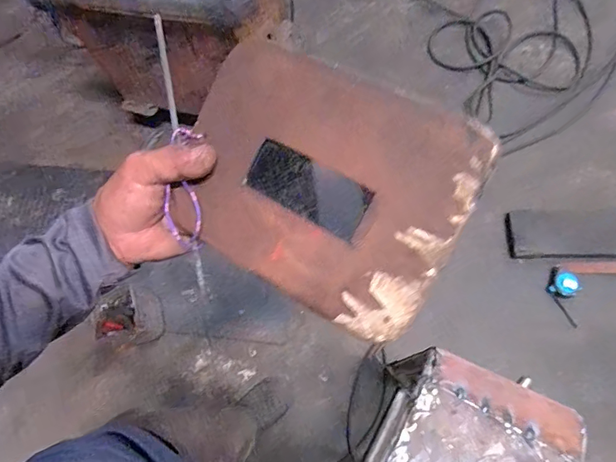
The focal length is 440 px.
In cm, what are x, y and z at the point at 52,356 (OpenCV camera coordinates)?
(-79.1, 38.8, 137.2)

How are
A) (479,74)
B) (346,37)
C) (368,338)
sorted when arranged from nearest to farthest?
(368,338), (479,74), (346,37)

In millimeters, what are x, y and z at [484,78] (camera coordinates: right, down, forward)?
(638, -551, 1606)

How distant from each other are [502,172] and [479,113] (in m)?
0.26

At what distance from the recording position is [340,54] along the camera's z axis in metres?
1.81

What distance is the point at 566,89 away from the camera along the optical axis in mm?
1584

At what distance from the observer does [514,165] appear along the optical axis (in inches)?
57.05

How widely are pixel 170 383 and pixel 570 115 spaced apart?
1.61m

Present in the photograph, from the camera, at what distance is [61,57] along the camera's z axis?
158.6cm

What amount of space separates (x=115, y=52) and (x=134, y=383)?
1033mm

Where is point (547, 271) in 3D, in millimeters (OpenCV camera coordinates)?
(729, 123, 1353)

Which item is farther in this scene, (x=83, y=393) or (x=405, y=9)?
(x=405, y=9)

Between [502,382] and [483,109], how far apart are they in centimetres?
123.3

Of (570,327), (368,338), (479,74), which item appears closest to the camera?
(368,338)

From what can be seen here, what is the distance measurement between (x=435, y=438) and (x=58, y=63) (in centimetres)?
174.6

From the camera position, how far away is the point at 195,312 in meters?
1.42

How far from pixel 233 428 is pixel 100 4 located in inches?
47.13

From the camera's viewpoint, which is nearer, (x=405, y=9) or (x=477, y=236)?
(x=477, y=236)

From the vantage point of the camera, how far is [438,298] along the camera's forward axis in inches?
54.70

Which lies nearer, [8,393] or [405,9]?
[8,393]

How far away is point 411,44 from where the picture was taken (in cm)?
166.4

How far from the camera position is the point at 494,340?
53.12 inches

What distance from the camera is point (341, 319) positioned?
301 mm
